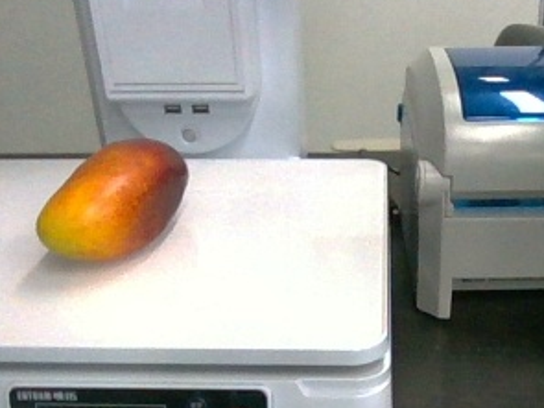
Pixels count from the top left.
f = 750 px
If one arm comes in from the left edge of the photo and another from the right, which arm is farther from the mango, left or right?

right

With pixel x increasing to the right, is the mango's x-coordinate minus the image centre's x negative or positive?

negative

